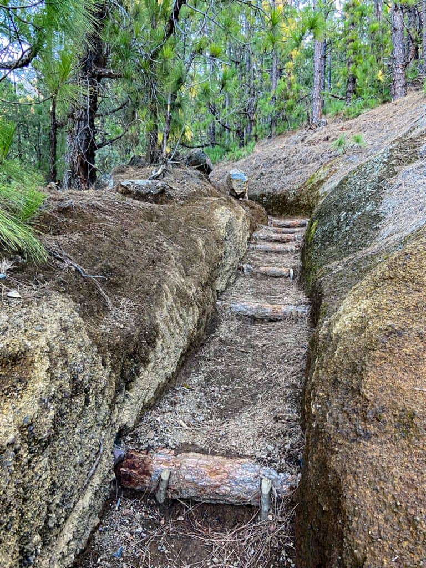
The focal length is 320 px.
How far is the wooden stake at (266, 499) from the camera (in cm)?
151.5
